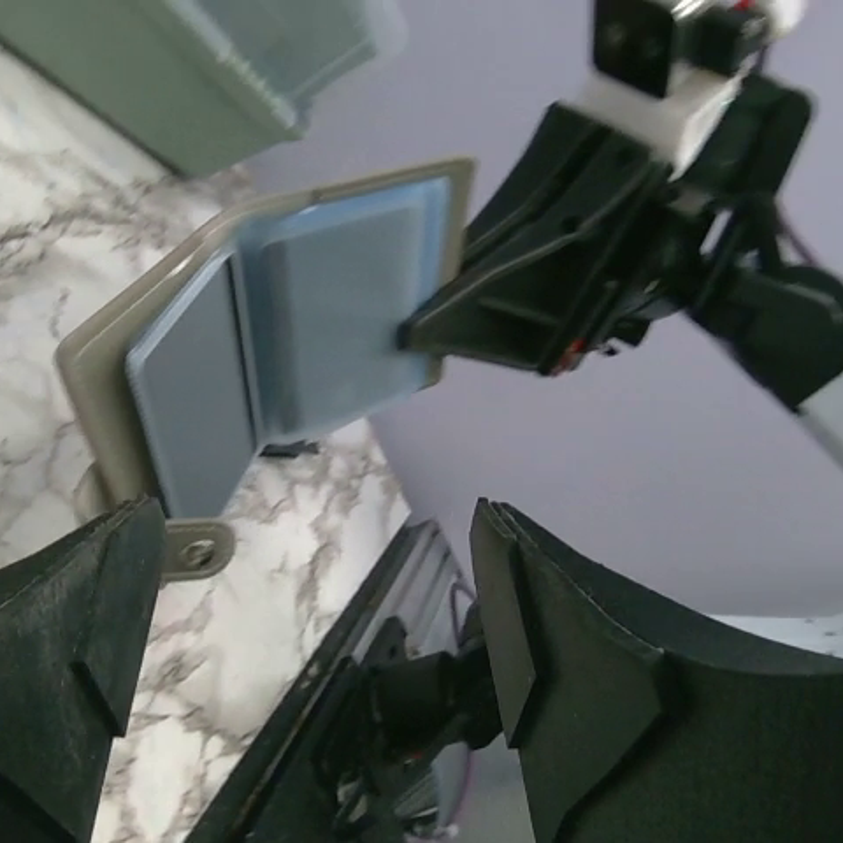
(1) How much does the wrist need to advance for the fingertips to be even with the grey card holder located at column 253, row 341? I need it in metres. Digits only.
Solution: 0.090
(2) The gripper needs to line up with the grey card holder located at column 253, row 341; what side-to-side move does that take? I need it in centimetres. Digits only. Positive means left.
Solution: 2.4
